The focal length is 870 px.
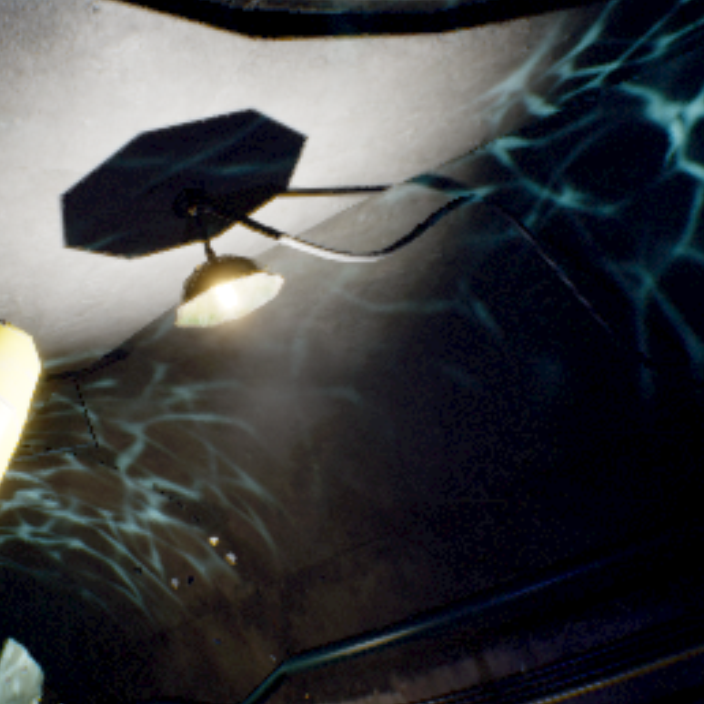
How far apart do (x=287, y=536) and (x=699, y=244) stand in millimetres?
3393

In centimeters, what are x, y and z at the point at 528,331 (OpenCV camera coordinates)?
(104, -13, 549)

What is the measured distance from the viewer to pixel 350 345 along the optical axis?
542 cm

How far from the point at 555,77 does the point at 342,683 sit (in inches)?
180

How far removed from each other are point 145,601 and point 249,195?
5531 mm

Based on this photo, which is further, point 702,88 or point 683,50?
point 702,88

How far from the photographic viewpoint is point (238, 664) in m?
7.48

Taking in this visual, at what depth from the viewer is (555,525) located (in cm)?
569

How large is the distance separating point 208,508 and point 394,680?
186 cm

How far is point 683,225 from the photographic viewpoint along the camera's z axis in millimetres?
5372

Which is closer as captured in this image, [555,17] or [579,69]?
[555,17]

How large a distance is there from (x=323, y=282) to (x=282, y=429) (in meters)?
1.30

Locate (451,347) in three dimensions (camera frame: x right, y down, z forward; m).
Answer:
(0.58, -0.03, 5.50)

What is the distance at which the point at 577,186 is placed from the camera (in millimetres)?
5067

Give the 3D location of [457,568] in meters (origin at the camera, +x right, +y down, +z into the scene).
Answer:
(0.65, 1.42, 5.86)

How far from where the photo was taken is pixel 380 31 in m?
3.13

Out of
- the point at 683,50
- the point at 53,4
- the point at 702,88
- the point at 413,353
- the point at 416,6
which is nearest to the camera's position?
the point at 53,4

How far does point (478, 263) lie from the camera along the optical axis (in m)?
5.20

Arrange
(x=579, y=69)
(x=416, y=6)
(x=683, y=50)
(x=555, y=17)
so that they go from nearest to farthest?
(x=416, y=6) < (x=555, y=17) < (x=579, y=69) < (x=683, y=50)

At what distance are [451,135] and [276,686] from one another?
4.93m

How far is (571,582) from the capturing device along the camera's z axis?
18.3ft

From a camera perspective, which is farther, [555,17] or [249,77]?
[555,17]

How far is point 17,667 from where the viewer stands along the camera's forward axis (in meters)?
18.0
